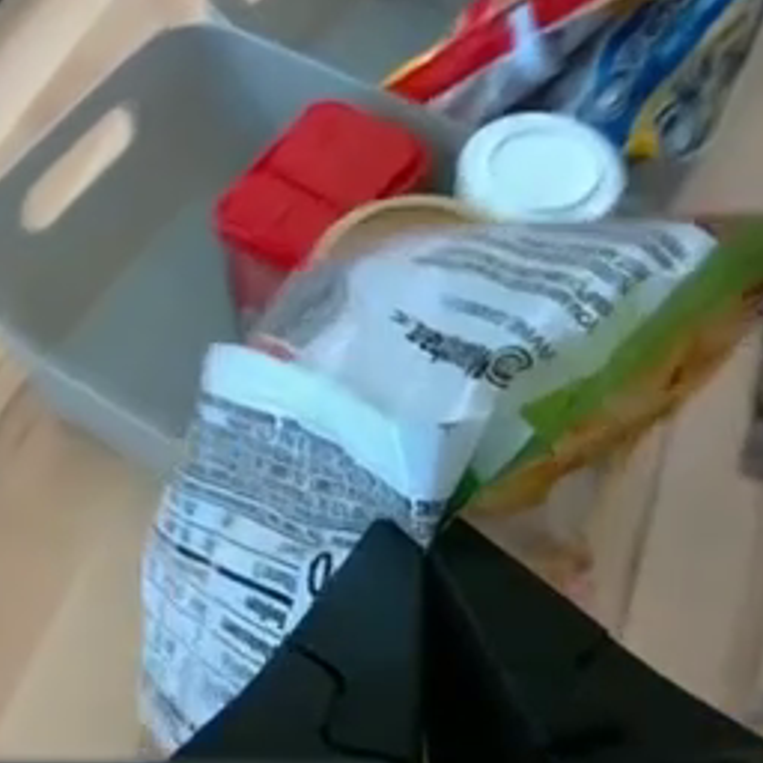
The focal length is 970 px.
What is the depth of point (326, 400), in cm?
11.1
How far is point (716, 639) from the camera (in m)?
0.307
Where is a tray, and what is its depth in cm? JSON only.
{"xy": [96, 287], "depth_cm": 37.5}
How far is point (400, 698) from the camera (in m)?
0.066
